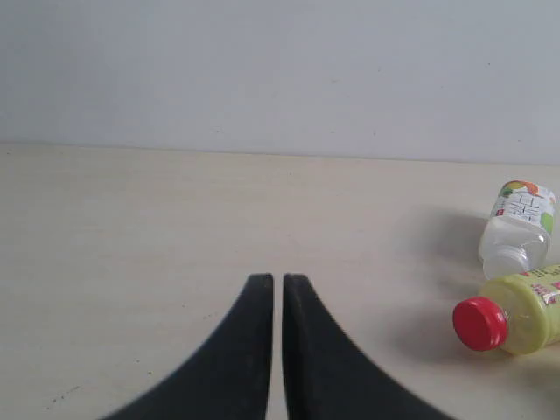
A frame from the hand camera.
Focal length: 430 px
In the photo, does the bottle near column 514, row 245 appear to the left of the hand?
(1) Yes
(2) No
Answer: 2
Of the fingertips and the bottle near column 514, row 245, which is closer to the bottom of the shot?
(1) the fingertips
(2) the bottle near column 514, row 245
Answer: 1
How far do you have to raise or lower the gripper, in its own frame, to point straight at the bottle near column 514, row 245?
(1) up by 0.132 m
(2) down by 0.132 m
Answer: 2
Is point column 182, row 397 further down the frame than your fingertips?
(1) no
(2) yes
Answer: 2
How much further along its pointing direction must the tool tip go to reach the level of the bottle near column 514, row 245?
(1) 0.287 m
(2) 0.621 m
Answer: 1
